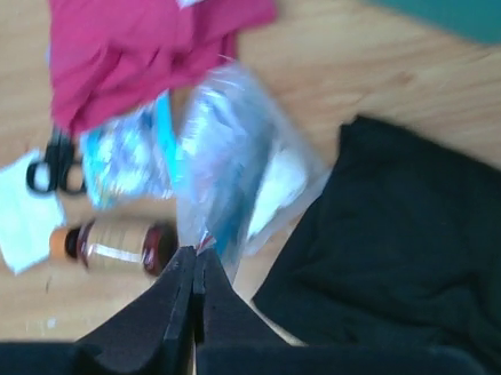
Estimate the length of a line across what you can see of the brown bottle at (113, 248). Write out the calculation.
Real span ≈ 4.0 cm
Edges: (111, 271), (116, 218)
Apparent span = √((116 − 111)² + (271 − 218)²) = 53 px
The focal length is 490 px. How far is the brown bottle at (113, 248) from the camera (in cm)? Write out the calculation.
Depth = focal length × real span ÷ apparent span = 490 × 4.0 ÷ 53 = 37.0 cm
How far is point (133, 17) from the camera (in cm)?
38.6
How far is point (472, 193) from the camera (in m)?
0.302
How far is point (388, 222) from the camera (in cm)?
32.0
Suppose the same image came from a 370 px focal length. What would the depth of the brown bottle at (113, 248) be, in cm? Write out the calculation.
Depth = focal length × real span ÷ apparent span = 370 × 4.0 ÷ 53 = 27.9 cm
